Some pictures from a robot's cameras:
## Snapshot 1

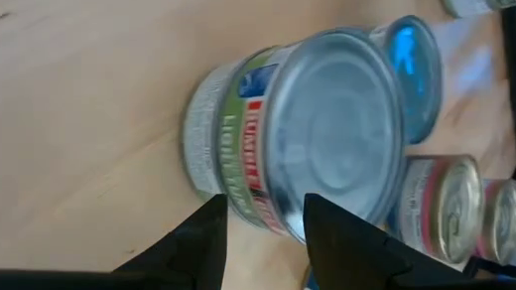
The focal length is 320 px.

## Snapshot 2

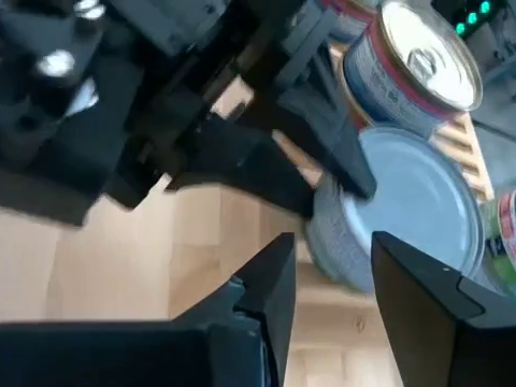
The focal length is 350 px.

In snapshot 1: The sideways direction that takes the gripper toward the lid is right.
